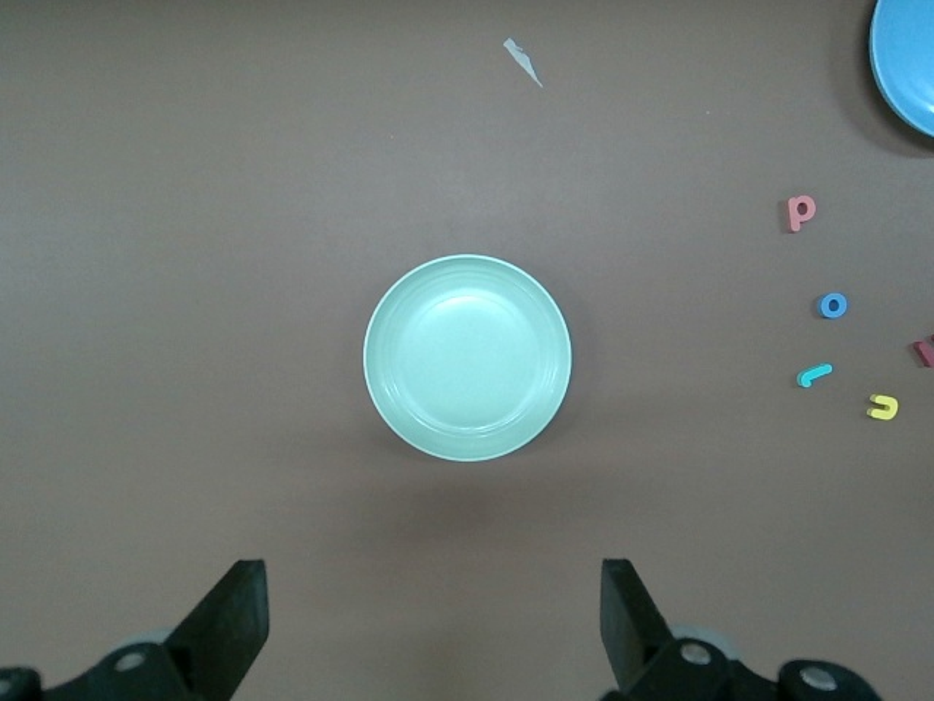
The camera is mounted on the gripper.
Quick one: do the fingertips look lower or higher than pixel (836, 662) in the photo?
higher
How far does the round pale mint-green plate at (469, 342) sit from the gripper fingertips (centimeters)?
39.7
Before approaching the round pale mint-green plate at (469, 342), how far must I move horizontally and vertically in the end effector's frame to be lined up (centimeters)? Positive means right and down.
0.7, -4.2
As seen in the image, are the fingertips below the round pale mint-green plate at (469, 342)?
yes
